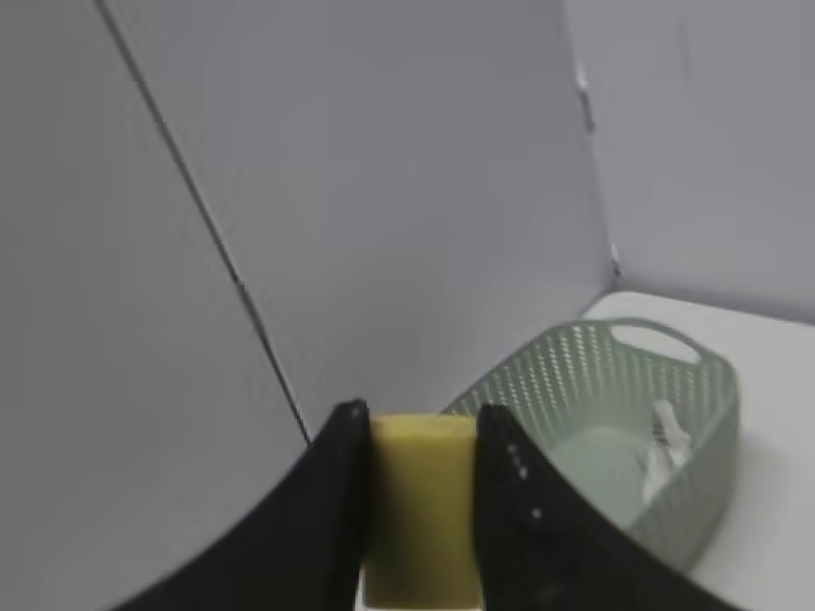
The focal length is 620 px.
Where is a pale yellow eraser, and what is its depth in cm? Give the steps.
Location: (420, 504)
Edge pixels: (375, 511), (471, 511)
Span in the image = 471 - 375 = 96 px
Real span ~ 1.6 cm
Distance = focal length * real span / span in the image = 620 * 1.6 / 96 = 10.3 cm
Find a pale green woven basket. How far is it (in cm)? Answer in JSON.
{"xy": [610, 433], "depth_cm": 50.5}
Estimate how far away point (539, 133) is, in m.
0.598
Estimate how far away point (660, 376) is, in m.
0.469
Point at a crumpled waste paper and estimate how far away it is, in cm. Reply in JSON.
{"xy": [676, 442], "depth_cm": 44.7}
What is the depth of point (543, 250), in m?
0.626
